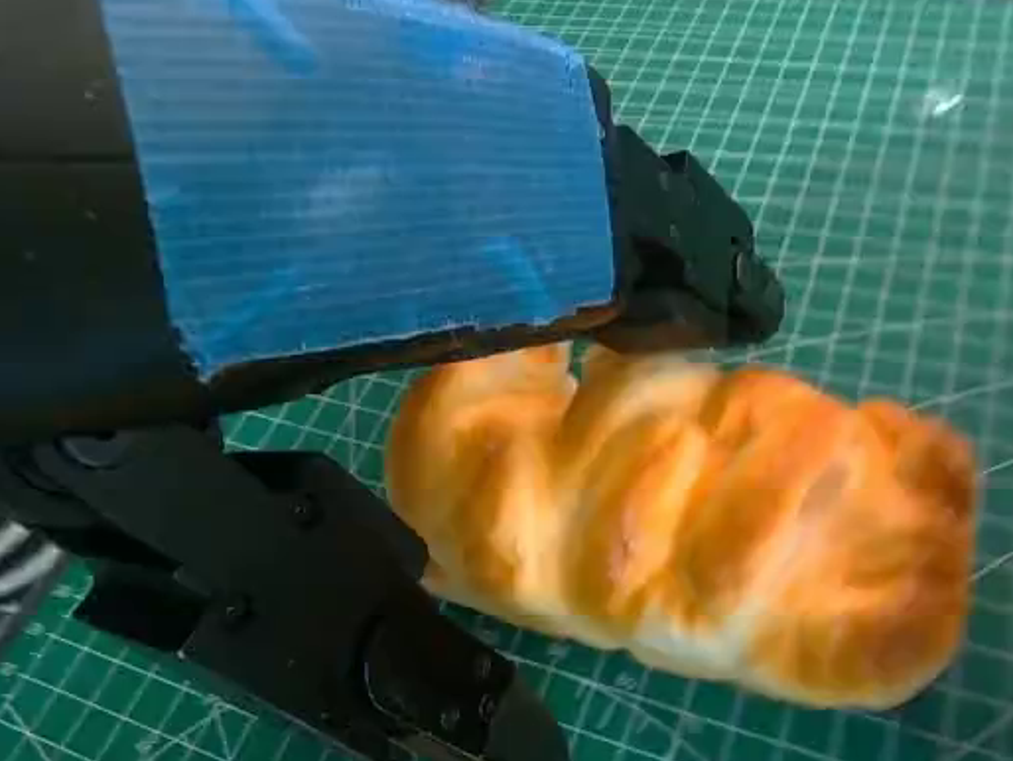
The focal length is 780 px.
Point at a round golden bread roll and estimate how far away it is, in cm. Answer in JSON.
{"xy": [749, 529], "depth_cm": 13.0}
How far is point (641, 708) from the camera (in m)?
0.16
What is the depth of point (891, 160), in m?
0.24
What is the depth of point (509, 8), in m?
0.32
